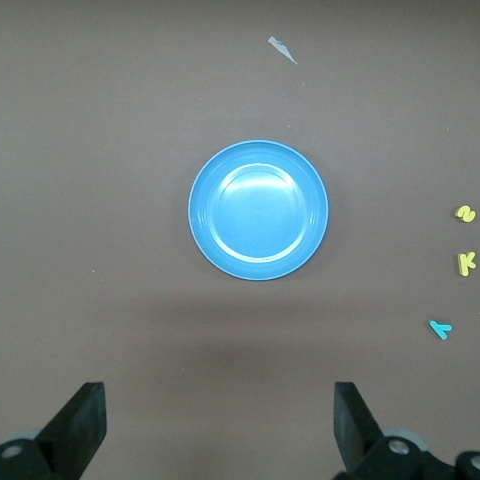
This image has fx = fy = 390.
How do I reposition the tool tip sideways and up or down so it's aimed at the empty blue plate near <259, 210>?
3.0 cm to the right, then 7.6 cm up

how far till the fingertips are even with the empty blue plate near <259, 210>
40.6 cm

